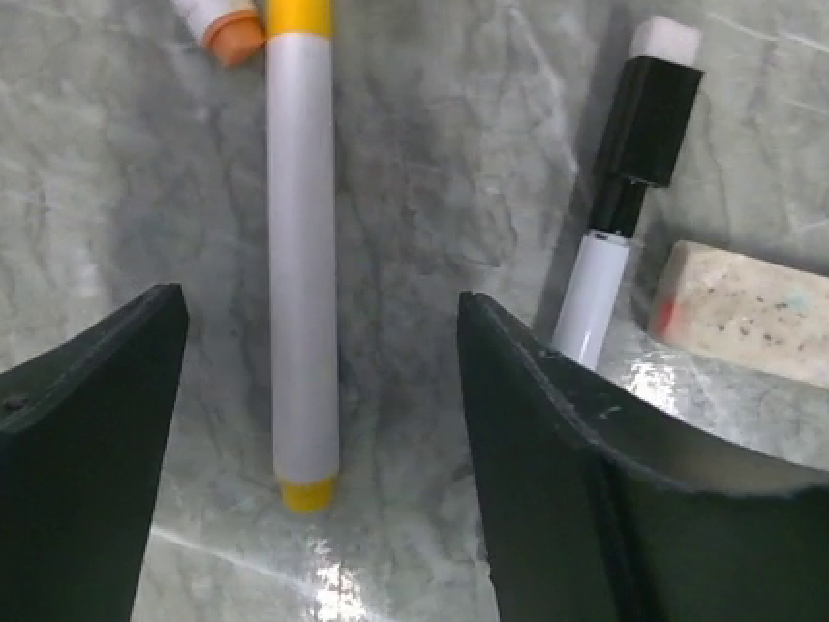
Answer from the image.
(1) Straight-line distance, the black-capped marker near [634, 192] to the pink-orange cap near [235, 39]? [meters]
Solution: Close to 0.081 meters.
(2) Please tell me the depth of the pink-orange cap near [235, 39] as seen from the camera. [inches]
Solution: Looks like 5.8 inches.
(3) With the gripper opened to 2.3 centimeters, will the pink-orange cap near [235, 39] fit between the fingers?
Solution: Yes
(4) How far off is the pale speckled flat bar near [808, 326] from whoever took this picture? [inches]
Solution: 5.5 inches.
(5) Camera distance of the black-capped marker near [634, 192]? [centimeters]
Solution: Estimated at 14.2 centimeters.
